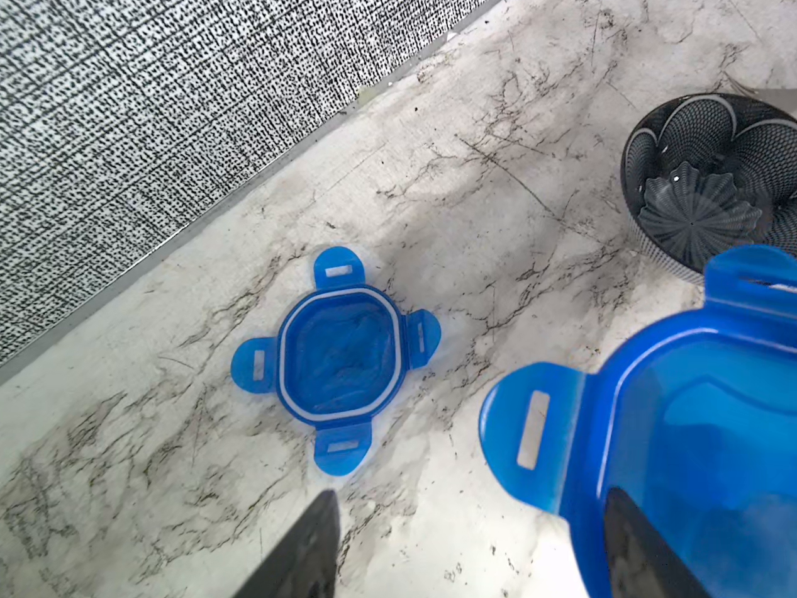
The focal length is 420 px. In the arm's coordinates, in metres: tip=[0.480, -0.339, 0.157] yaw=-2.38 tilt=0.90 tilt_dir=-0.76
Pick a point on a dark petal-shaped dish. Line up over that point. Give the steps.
Dark petal-shaped dish: at (731, 193)
Where the gripper would land: (477, 490)
Offset right in the image ≈ 0.157 m
Offset up in the image ≈ 0.153 m
Image right, in the arm's axes = (cos(yaw), sin(yaw)) = (cos(-2.38), sin(-2.38)) = (-0.724, -0.690)
Image up, in the arm's axes = (-sin(yaw), cos(yaw)) = (0.690, -0.724)
Move = offset right × image right + offset up × image up = 0.157 × (-0.724, -0.690) + 0.153 × (0.690, -0.724) = (-0.008, -0.219) m
New position = tip + move = (0.480, -0.339) + (-0.008, -0.219) = (0.472, -0.558) m
Distance to move = √((-0.008)² + (-0.219)²) = 0.219 m
Lined up before moving (within 0.02 m)? 0.219 ≥ 0.02, so no
